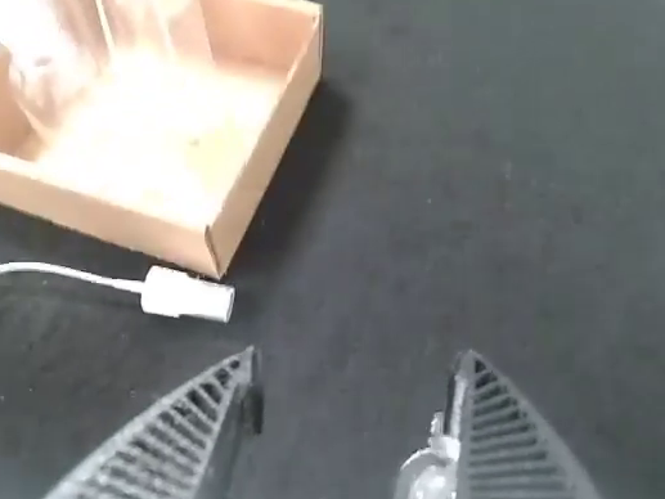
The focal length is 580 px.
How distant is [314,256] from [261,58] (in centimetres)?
13.5

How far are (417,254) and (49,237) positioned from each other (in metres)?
0.190

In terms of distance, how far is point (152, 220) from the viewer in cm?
25.7

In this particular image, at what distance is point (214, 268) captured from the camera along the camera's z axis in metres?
0.280

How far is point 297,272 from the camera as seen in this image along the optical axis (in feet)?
0.958

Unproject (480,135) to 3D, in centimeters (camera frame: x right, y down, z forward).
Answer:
(8.1, -6.2, 32.8)

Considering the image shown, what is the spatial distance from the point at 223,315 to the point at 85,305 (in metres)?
0.071

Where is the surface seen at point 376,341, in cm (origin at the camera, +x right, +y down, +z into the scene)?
(2.1, 4.4, 27.9)

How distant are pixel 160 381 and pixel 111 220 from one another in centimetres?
8.0

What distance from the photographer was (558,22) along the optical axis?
362 mm

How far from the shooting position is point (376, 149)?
0.323 meters

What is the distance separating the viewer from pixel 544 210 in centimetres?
31.0

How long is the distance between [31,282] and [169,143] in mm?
105

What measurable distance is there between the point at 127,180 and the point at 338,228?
11.9cm

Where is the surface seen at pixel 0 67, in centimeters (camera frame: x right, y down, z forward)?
(-17.8, -9.8, 30.8)

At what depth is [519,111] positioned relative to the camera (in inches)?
13.18

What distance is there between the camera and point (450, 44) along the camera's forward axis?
1.161 feet

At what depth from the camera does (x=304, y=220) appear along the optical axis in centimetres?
30.4
